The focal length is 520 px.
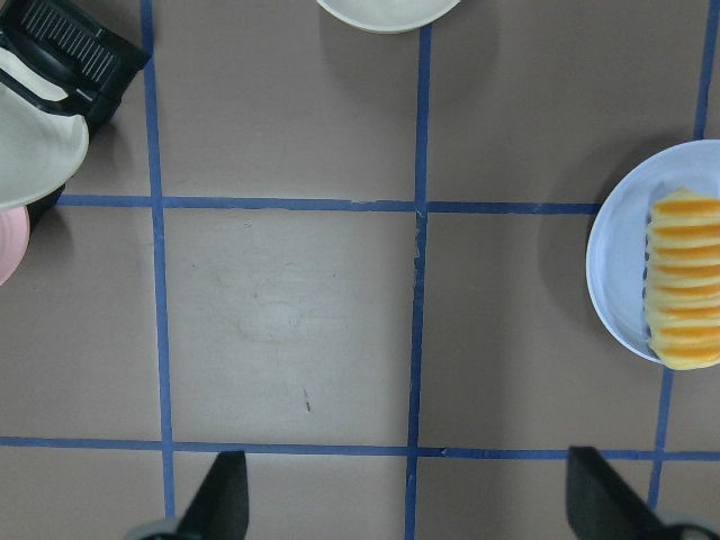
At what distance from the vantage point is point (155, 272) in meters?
0.485

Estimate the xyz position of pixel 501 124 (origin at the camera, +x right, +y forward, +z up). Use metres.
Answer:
(0.122, 0.460, 0.130)

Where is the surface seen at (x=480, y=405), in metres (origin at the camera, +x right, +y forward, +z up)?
(0.114, 0.505, -0.129)

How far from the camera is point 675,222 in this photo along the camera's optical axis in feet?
1.442

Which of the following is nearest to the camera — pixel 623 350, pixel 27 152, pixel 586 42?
pixel 27 152

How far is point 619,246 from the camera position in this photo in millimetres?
477

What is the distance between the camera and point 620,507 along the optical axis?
115 mm

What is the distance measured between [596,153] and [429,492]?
359 mm

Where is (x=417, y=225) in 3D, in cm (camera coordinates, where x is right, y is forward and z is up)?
(5.0, 47.6, 4.3)

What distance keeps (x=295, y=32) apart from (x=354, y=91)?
71 millimetres

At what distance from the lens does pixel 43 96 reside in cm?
42.9

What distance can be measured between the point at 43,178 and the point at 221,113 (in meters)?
0.151

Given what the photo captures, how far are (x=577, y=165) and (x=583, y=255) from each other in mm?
82

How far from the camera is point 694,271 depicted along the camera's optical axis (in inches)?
17.03

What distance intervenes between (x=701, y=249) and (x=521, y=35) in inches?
9.24

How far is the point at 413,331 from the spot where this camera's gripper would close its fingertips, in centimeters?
33.5

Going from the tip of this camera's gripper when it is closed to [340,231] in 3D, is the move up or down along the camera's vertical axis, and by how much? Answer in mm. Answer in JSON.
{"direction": "up", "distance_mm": 95}

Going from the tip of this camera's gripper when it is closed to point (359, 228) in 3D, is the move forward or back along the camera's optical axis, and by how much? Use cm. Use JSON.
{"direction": "forward", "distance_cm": 31.7}

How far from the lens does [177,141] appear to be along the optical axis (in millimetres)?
465

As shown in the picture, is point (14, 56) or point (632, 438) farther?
point (632, 438)

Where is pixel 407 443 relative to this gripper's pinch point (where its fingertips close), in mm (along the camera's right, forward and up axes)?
(31, 352, -111)

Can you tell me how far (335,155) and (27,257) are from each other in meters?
0.301

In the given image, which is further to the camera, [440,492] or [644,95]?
[440,492]

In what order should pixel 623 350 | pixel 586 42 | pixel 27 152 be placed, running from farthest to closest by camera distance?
pixel 623 350
pixel 586 42
pixel 27 152

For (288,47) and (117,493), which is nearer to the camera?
(288,47)

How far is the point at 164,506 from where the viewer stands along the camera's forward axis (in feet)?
1.726

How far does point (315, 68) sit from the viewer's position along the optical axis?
0.453 meters
